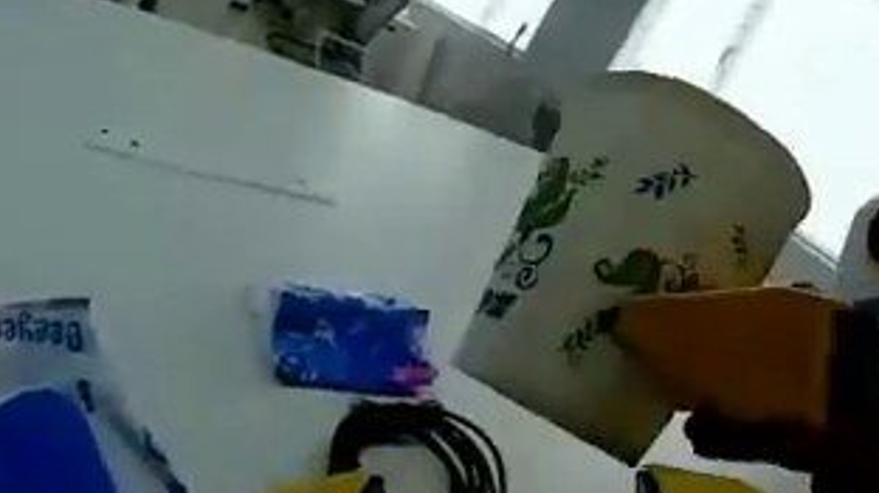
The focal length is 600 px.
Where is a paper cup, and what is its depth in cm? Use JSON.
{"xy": [666, 192], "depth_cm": 12.9}
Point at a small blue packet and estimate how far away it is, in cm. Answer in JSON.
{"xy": [333, 339], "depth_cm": 39.6}
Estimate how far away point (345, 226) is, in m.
0.590
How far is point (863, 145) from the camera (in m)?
2.132
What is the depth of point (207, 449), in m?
0.261
